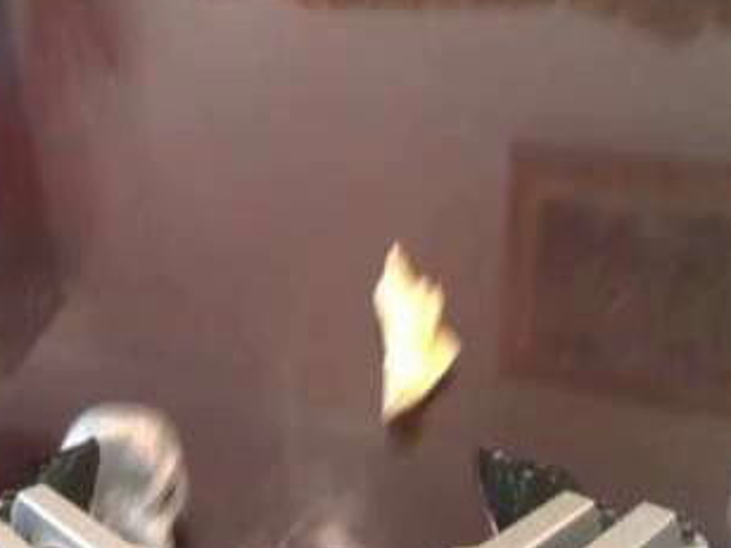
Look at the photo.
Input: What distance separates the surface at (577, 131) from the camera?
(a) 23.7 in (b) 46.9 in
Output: (a)
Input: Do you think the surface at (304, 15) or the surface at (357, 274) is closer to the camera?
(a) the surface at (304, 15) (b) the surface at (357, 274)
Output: (b)
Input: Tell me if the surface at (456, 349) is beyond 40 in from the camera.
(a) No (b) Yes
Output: (a)
